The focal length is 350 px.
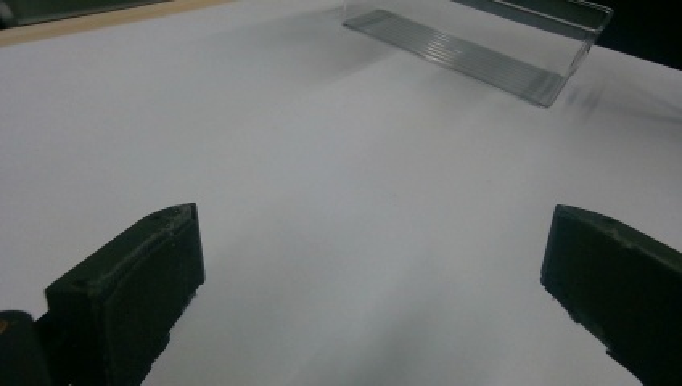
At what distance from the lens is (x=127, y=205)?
0.193 meters

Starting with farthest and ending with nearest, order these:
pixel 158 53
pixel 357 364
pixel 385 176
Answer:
pixel 158 53 → pixel 385 176 → pixel 357 364

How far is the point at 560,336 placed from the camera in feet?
0.560

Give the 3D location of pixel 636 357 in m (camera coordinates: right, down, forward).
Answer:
(0.059, 0.033, 0.070)

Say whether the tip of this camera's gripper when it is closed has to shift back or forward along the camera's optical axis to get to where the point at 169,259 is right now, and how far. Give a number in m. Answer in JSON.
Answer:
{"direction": "back", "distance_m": 0.041}

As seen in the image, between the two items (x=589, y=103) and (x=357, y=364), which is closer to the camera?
(x=357, y=364)

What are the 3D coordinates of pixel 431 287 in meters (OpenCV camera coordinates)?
(0.047, 0.049, 0.181)

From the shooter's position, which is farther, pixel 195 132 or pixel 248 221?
pixel 195 132

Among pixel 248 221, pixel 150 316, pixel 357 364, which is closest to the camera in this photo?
pixel 150 316

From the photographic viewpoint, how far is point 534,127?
12.06 inches

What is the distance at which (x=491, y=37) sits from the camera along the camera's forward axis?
416 millimetres

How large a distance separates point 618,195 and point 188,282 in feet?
0.976

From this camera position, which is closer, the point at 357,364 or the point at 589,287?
the point at 589,287

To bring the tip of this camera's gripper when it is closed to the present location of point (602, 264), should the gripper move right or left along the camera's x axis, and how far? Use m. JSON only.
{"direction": "right", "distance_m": 0.047}

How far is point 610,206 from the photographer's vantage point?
24.5 cm

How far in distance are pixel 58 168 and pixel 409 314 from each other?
217mm

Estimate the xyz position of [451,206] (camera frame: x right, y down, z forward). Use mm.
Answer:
(71, 9, 224)

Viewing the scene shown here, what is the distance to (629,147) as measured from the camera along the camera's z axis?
0.304 meters

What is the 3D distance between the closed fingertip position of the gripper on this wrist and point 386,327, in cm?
7.5

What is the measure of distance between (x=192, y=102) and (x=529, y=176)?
0.861ft

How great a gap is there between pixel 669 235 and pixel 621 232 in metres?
0.226

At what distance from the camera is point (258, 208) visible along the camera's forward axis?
203 millimetres

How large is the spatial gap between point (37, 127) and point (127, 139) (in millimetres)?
57

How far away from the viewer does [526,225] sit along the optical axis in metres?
0.221

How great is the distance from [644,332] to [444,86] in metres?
0.304

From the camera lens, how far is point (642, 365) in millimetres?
69

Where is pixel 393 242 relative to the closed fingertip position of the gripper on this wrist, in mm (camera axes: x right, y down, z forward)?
(20, 20, 85)
